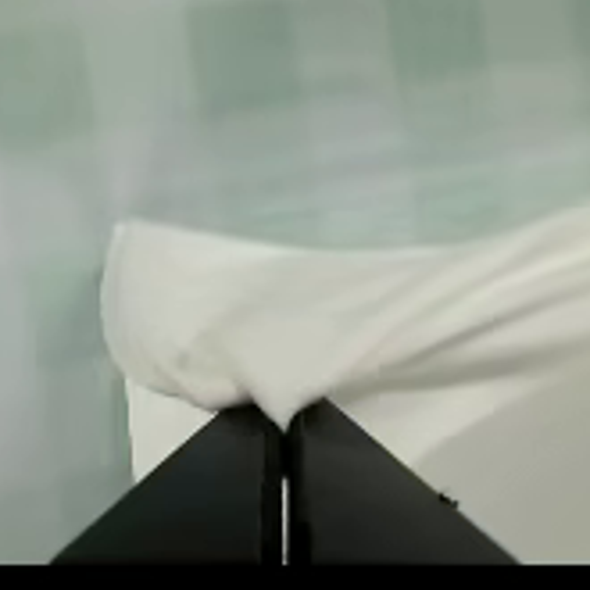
> Distance, the surface at (366, 105) to the surface at (33, 495)? Tell me briefly.
Straight line: 19.9 centimetres.
> Along the viewing direction, how far away is the surface at (484, 202)? Answer in a sentence.
That's 35.0 centimetres.
> How far does the camera sit from the surface at (62, 498)? Tell me briefly.
Looks like 33.2 centimetres.
> Tell me the distance from the viewpoint to the surface at (166, 227). Answer in a sentence.
The camera is 33.0 centimetres from the surface at (166, 227).
> Camera distance of the surface at (366, 105)? Answer in a sentence.
I'd say 33.9 centimetres.
